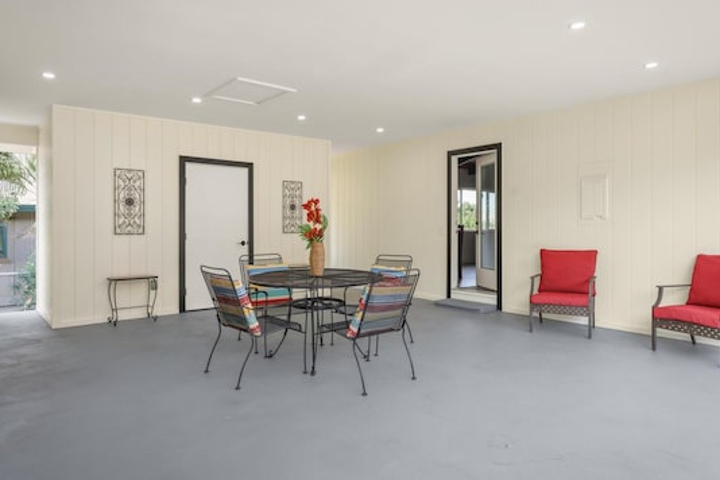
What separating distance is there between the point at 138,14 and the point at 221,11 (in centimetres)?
58

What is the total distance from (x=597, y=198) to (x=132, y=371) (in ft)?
17.0

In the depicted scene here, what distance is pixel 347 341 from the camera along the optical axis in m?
4.90

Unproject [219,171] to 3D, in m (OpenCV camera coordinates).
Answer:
(-2.01, -0.97, 6.98)

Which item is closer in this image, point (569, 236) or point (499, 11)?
point (499, 11)

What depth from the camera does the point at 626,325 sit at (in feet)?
18.2

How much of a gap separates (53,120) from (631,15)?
19.4 ft

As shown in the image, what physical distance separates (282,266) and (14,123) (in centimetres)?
450

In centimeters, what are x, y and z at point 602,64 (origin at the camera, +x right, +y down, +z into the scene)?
(217, -158, 439)

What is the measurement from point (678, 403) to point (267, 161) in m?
5.92

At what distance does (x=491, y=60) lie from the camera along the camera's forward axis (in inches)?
168

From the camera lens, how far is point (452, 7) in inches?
128

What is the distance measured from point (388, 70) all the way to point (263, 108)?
201 centimetres

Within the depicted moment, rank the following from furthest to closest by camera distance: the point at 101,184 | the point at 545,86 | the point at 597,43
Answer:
the point at 101,184 → the point at 545,86 → the point at 597,43

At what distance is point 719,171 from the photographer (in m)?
4.81

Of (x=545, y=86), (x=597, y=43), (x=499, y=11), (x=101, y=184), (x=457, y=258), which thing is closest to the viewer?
(x=499, y=11)

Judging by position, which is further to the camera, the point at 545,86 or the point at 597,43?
the point at 545,86

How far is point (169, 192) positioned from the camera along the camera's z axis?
6560 millimetres

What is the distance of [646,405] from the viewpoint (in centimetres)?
321

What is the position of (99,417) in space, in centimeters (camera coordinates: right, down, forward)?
(-158, 107, 298)

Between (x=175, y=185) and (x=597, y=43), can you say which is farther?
(x=175, y=185)

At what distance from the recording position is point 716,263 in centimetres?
467

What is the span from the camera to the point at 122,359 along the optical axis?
14.2ft
